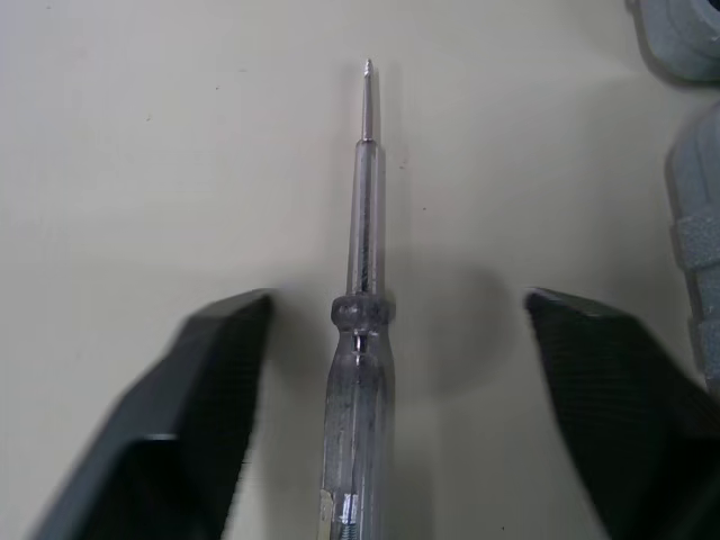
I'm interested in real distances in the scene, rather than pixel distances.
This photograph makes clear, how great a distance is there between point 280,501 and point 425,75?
0.109 meters

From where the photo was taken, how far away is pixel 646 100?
118 mm

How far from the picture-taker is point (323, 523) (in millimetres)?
83

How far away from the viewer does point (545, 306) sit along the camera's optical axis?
94 mm

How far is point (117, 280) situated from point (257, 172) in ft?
0.137

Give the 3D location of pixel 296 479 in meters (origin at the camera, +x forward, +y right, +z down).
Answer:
(0.091, -0.014, 0.044)

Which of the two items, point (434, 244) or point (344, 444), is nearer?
point (344, 444)

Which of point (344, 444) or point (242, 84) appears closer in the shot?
point (344, 444)

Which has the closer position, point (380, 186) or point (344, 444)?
point (344, 444)

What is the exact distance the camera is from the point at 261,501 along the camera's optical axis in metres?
0.090

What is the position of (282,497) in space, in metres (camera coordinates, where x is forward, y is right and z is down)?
(0.090, -0.017, 0.047)

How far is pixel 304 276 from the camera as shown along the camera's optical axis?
0.104 meters

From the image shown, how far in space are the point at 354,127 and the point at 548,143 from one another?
51 millimetres

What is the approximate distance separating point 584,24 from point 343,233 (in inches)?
3.62

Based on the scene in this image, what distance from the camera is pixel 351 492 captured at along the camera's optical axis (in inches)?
3.32

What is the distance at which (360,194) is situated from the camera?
10.7 cm

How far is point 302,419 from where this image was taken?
0.095 metres
